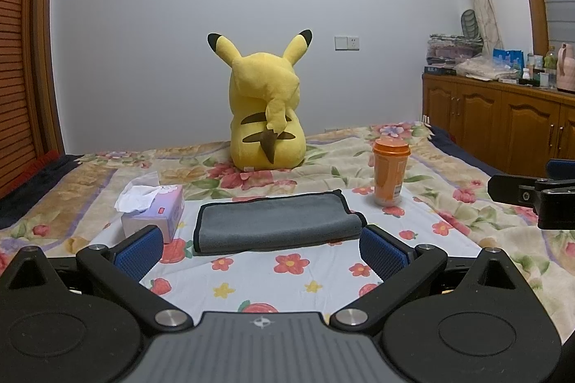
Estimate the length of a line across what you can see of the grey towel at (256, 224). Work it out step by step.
Physical span ≈ 29.6 cm
Endpoints: (194, 231), (361, 214)
Span in pixels = sqrt((361 - 194)^2 + (231 - 214)^2) = 168 px
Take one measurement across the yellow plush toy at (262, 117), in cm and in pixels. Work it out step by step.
Physical span ≈ 35.2 cm
Endpoints: (260, 52), (264, 169)
Span in pixels = sqrt((264 - 260)^2 + (169 - 52)^2) = 117 px
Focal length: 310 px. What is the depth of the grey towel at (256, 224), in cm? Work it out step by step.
Distance = focal length * physical span / span in pixels = 310 * 29.6 / 168 = 54.6 cm
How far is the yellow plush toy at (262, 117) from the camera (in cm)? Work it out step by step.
Distance = focal length * physical span / span in pixels = 310 * 35.2 / 117 = 93.3 cm
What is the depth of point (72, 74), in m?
1.705
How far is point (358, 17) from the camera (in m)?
1.801
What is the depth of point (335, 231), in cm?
50.5
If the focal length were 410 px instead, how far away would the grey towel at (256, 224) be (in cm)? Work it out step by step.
Distance = focal length * physical span / span in pixels = 410 * 29.6 / 168 = 72.2 cm
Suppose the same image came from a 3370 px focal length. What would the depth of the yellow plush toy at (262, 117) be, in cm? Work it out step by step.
Distance = focal length * physical span / span in pixels = 3370 * 35.2 / 117 = 1013.9 cm
